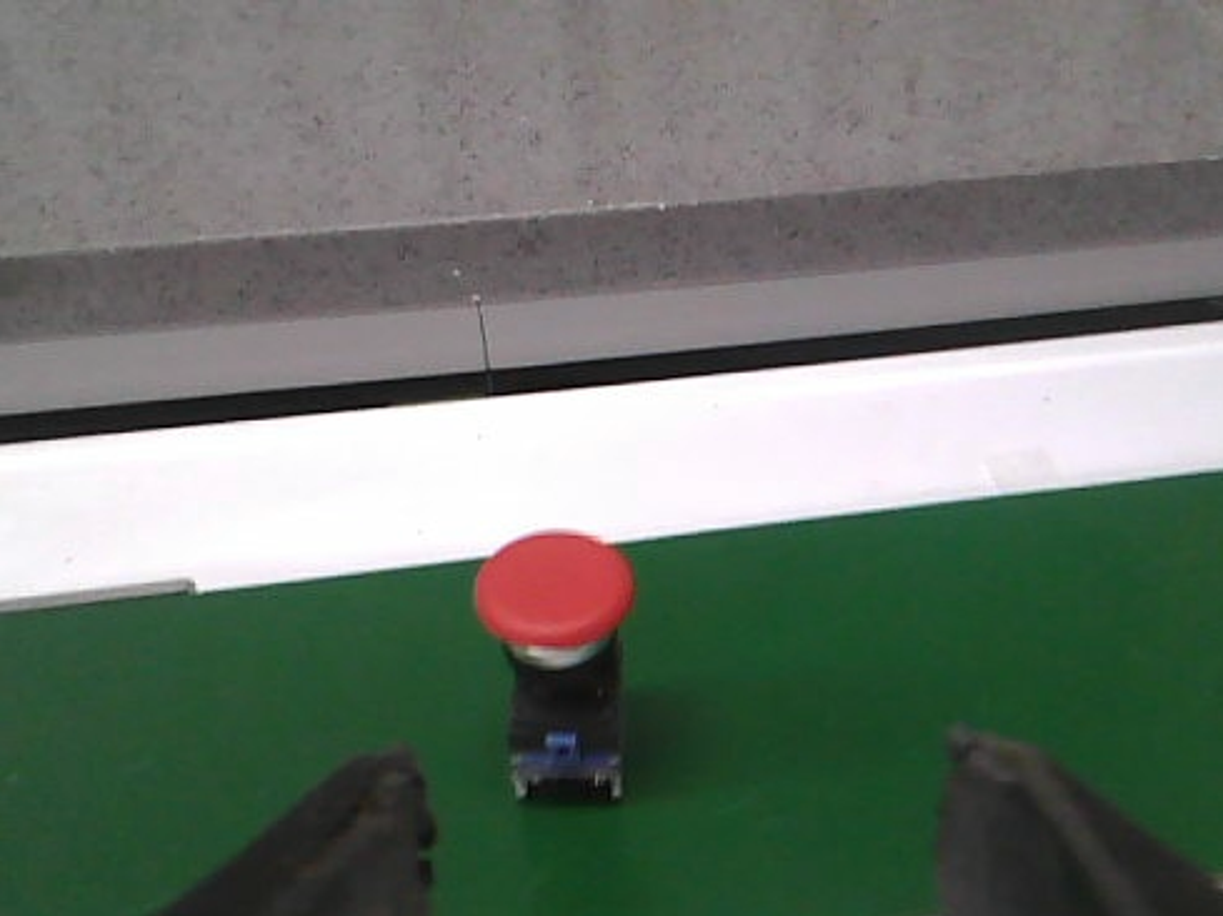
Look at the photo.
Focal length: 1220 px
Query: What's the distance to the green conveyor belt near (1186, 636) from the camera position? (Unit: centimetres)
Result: Depth: 37.8 centimetres.
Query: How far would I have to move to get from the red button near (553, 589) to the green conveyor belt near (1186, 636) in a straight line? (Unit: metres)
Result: Around 0.204 metres.
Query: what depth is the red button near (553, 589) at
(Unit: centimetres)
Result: Somewhere near 29.5 centimetres.
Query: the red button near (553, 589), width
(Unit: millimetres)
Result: Just about 38 millimetres.
